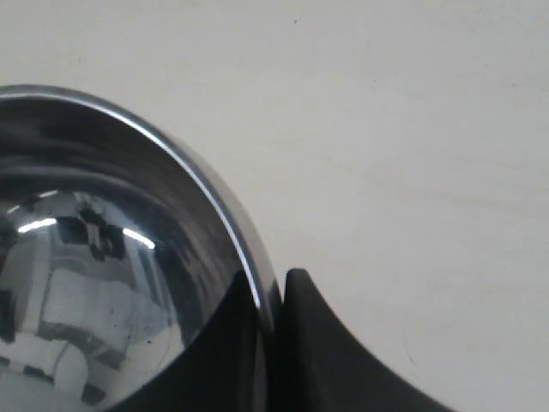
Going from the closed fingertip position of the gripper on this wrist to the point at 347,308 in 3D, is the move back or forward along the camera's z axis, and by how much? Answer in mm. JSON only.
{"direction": "forward", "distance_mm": 168}

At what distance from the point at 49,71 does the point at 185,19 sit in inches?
5.99

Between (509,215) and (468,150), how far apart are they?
1.94 inches

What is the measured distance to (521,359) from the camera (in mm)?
252

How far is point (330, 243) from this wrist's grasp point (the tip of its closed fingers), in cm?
18.6

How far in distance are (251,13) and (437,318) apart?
0.913ft

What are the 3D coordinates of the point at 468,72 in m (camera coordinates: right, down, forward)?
(0.136, -0.081, 0.296)

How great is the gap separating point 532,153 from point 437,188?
0.061 metres

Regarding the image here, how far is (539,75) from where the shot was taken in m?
0.282

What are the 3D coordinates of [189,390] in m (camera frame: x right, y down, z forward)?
(-0.013, 0.030, 0.064)

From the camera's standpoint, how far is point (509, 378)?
0.252 meters

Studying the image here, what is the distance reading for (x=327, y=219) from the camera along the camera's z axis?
0.306 m

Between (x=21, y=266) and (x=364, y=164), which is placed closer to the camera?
(x=21, y=266)

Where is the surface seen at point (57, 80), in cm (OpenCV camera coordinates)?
(-21.1, -10.6, 41.7)

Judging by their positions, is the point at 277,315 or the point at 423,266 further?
the point at 423,266

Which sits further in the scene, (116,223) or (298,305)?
(116,223)

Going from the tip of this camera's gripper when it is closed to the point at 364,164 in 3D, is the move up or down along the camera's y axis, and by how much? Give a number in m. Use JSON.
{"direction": "up", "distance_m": 0.050}

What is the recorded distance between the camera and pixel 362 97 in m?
0.317

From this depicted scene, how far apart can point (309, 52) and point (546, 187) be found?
19.2cm

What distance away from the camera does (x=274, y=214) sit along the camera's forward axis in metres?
0.319

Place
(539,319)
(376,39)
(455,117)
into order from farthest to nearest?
1. (376,39)
2. (455,117)
3. (539,319)

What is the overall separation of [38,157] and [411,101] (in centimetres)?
24.4

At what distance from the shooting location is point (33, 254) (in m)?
0.158

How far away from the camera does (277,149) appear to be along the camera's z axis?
329mm

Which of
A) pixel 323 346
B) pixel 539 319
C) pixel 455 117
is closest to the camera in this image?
pixel 323 346

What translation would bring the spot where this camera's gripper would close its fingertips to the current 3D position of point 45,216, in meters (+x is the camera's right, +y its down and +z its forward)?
(-0.084, -0.022, 0.039)

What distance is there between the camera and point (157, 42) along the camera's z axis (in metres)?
0.389
